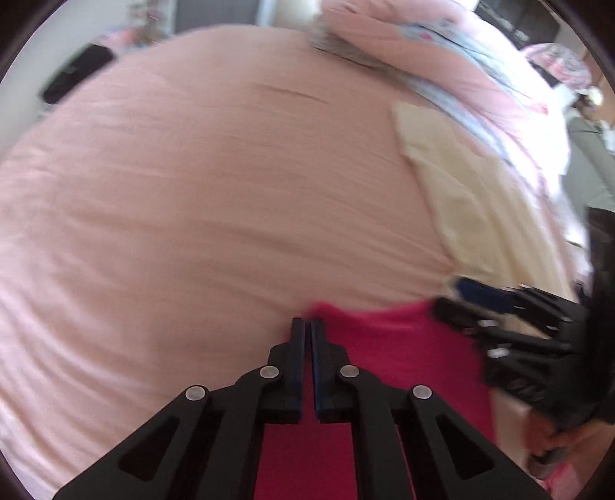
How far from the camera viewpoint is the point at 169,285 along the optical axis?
0.130 meters

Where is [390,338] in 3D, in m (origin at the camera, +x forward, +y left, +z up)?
(0.136, -0.052, -0.046)

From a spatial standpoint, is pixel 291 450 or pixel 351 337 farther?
pixel 351 337

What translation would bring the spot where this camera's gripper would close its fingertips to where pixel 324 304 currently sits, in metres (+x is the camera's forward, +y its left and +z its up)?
(0.011, -0.011, 0.010)

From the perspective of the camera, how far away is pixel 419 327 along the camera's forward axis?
0.458 feet

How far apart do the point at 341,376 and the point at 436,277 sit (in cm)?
14.2

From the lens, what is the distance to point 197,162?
18.0cm

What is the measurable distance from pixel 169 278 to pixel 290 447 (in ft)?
0.400

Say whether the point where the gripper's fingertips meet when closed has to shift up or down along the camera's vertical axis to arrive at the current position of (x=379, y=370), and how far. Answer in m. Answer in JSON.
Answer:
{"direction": "down", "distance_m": 0.028}

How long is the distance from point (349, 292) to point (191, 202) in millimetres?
131

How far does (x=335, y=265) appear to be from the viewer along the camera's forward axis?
0.160 metres

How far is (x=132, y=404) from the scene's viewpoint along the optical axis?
92 millimetres

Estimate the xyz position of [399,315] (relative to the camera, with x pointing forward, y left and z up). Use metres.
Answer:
(0.145, -0.061, -0.035)

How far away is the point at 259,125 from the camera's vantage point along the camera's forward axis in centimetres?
22.1

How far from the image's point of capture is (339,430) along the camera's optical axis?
10.7cm

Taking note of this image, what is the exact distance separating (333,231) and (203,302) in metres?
0.102

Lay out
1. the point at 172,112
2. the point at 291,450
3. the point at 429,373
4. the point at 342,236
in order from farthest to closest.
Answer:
the point at 172,112
the point at 342,236
the point at 429,373
the point at 291,450

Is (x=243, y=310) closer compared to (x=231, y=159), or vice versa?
(x=243, y=310)

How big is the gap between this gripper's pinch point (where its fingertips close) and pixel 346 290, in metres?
0.039

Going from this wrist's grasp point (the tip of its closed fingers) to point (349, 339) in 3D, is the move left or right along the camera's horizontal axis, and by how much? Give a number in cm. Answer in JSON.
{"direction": "right", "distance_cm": 2.5}

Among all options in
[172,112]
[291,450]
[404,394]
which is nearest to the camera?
[404,394]

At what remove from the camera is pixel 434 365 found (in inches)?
5.19

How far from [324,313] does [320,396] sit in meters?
0.073

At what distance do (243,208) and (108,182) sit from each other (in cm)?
14.0

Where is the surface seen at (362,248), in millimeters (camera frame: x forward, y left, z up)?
(171, -41, 10)

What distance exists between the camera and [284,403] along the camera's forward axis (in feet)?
0.208

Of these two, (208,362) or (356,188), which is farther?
(356,188)
